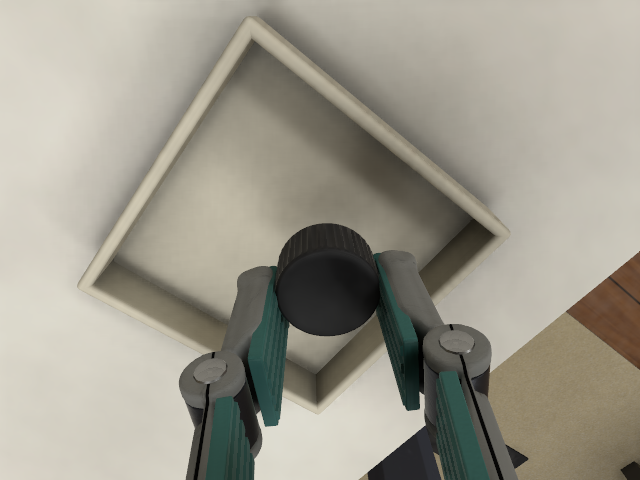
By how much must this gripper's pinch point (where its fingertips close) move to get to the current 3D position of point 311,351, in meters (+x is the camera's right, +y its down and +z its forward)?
(-0.008, 0.032, 0.082)

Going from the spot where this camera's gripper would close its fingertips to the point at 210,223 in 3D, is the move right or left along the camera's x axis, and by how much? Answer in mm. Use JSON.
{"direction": "left", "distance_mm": 49}

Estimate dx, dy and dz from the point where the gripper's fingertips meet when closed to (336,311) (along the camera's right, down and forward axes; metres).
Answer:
(0.002, -0.002, -0.002)

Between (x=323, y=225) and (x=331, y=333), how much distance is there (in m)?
0.034

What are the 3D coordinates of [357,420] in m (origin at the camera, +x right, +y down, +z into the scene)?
(0.021, 0.102, 0.247)

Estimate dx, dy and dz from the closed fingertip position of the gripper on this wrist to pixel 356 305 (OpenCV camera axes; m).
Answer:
(0.008, -0.004, -0.002)

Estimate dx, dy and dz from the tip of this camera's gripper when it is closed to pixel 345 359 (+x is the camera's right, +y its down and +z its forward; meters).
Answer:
(0.009, 0.033, 0.073)

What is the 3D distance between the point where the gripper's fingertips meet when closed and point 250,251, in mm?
67

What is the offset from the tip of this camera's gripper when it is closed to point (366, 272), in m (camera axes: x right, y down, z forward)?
(0.010, -0.014, -0.008)

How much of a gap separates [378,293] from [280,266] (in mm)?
31

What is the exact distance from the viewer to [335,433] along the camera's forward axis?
0.251 metres

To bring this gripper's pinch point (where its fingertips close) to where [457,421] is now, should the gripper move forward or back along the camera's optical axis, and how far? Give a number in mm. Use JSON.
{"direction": "back", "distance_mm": 53}

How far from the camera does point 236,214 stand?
0.595 ft

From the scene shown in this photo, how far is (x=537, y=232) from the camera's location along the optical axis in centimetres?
19.6

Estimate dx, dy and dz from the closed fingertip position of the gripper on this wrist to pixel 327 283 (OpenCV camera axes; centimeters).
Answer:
(-0.1, -1.1, -0.6)

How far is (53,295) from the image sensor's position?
0.664 ft

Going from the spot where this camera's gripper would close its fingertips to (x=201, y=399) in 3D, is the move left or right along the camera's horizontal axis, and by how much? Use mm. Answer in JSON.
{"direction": "left", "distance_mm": 29}

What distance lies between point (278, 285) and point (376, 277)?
0.095ft

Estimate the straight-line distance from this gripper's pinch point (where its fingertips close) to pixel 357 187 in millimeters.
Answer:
64

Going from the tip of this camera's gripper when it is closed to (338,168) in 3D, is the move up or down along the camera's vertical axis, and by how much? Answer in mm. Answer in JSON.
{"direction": "up", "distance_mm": 52}
